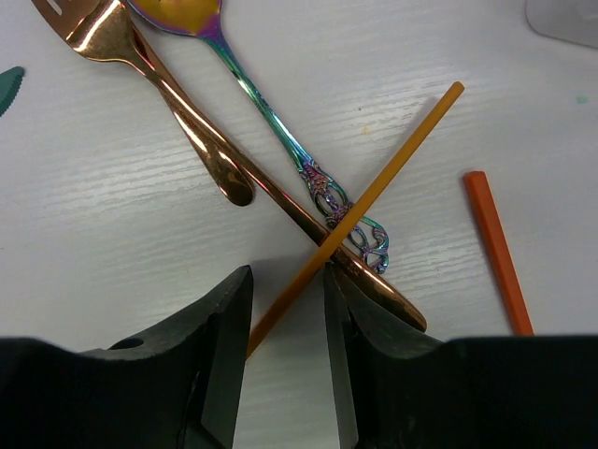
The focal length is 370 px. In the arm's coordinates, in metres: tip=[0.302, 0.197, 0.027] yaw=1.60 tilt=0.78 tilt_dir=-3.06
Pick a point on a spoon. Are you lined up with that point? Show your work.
Spoon: pixel (185, 18)
Spot straight below the gripper: (288, 274)
Offset right in the picture ≈ -0.034 m
Offset up in the picture ≈ 0.096 m
Picture right, in the arm's axes = (cos(yaw), sin(yaw)) = (cos(1.60), sin(1.60)) = (-0.029, 1.000)
Picture up, in the arm's axes = (-sin(yaw), cos(yaw)) = (-1.000, -0.029)
Move = offset right * picture right + offset up * picture up = -0.034 * (-0.029, 1.000) + 0.096 * (-1.000, -0.029) = (-0.095, -0.037) m
Target = tip + move = (0.302, 0.197) + (-0.095, -0.037) = (0.207, 0.160) m
Length of the move = sqrt((-0.095)^2 + (-0.037)^2) = 0.102 m
Lined up (within 0.02 m)? 0.102 >= 0.02, so no
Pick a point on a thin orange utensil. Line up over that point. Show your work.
Thin orange utensil: pixel (476, 181)
Spot straight below the gripper: (288, 274)
Offset right in the picture ≈ 0.072 m
Offset up in the picture ≈ 0.036 m
Picture right, in the arm's axes = (cos(yaw), sin(yaw)) = (cos(1.60), sin(1.60)) = (-0.029, 1.000)
Picture up, in the arm's axes = (-sin(yaw), cos(yaw)) = (-1.000, -0.029)
Move = offset right * picture right + offset up * picture up = 0.072 * (-0.029, 1.000) + 0.036 * (-1.000, -0.029) = (-0.038, 0.071) m
Target = tip + move = (0.302, 0.197) + (-0.038, 0.071) = (0.264, 0.268) m
Length of the move = sqrt((-0.038)^2 + 0.071^2) = 0.081 m
Lined up to begin with (within 0.02 m)? 0.081 >= 0.02, so no
